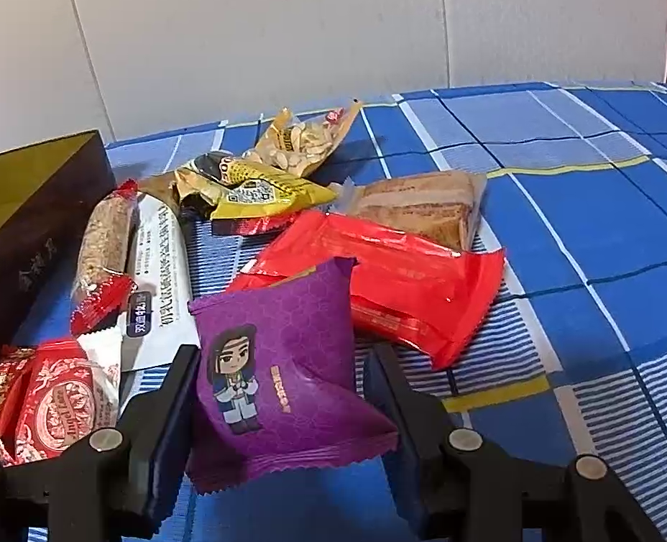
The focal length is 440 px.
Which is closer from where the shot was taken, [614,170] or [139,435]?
[139,435]

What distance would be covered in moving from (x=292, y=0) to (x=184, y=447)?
0.43 meters

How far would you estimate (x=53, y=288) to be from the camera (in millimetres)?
231

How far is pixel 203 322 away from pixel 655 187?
0.970 ft

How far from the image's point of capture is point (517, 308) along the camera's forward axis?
18.5cm

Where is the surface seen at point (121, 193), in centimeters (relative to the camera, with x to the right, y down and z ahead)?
(-13.9, -5.0, 26.4)

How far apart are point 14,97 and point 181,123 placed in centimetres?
21.9

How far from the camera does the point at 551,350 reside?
0.536ft

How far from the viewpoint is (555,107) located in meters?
0.35

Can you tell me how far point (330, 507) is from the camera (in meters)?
0.13

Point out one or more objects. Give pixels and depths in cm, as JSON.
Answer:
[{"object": "red packet", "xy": [407, 288], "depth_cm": 17.9}, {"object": "purple pouch", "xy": [285, 368], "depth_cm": 9.6}]

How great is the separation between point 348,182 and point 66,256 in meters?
0.19

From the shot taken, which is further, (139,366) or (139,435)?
(139,366)

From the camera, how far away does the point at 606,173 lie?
0.861 feet

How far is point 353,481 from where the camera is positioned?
0.13 m

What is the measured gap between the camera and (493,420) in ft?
0.47

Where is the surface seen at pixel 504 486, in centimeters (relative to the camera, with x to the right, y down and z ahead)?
(3.1, 3.8, 6.7)

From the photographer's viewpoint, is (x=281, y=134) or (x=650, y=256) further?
(x=281, y=134)
